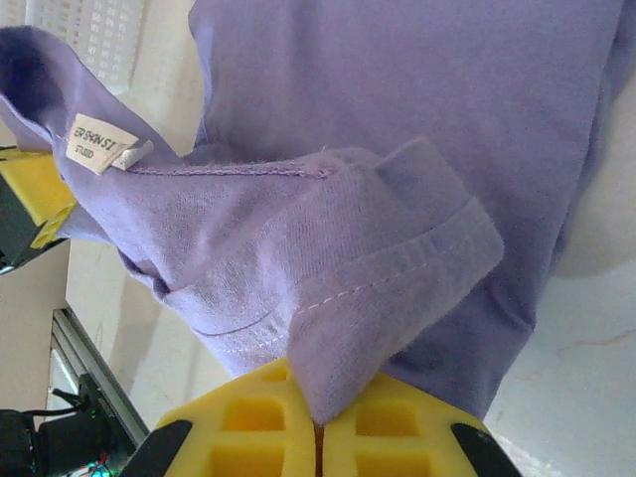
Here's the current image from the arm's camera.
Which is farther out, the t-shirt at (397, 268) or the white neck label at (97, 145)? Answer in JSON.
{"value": "white neck label"}
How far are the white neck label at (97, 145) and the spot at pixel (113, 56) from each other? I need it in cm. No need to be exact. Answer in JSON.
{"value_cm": 38}
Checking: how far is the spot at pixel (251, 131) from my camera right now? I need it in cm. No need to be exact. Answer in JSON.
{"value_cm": 24}
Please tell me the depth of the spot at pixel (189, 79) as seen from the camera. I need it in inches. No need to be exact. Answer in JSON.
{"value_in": 14}
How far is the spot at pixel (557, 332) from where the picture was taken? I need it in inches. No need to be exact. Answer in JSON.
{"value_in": 6}
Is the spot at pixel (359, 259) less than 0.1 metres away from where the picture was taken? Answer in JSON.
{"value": true}
